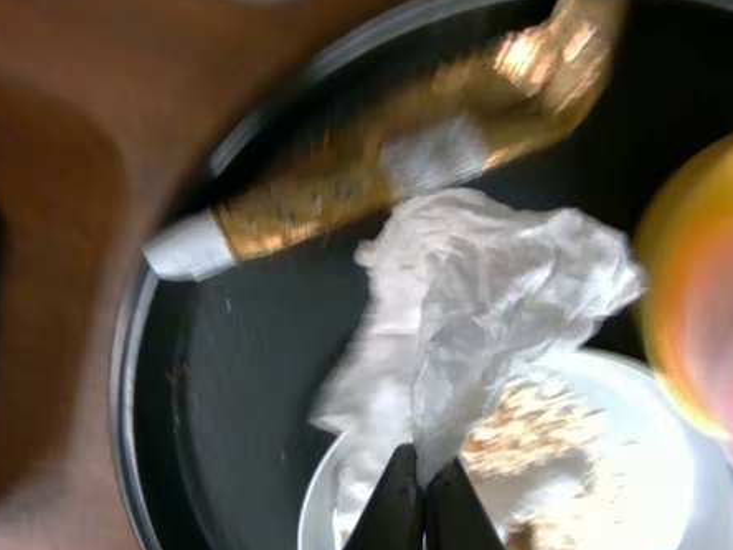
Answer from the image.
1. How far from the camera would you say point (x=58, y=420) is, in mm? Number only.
246
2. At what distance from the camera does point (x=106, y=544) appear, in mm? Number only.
263
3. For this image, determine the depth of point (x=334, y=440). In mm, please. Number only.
234
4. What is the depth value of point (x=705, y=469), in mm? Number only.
212
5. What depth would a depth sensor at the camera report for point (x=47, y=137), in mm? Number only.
213
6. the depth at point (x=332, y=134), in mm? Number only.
190
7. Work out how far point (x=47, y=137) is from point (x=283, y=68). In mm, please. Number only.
92
